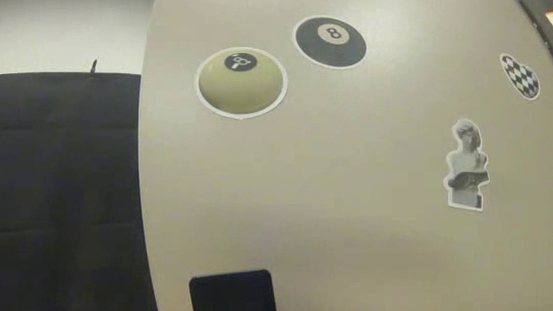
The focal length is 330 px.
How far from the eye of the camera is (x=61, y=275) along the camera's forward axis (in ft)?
2.424

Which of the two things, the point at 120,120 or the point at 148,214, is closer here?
the point at 148,214

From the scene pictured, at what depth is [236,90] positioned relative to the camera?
0.532 ft

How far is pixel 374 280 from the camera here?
0.146 metres

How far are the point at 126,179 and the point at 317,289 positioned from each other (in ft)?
3.091

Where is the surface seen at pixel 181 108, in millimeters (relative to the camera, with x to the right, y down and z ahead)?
(-44, -27, 153)

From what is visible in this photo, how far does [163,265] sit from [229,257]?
29 millimetres

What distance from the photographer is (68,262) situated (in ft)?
2.516

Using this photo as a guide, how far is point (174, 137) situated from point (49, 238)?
2.919ft

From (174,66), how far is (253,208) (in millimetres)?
92

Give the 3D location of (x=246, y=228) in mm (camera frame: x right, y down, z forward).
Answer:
(-13, 35, 141)

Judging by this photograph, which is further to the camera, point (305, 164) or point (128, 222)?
point (128, 222)

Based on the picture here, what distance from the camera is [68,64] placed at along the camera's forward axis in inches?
41.15

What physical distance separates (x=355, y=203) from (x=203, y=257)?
7.8cm

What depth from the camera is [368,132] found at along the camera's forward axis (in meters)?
0.172

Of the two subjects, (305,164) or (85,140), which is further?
(85,140)

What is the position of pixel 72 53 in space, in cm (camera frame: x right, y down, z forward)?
(-79.1, -52.4, 107.5)

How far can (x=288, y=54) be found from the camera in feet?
0.582

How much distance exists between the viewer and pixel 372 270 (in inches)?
5.82

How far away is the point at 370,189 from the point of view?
0.161 metres

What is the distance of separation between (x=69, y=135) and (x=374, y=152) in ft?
3.301
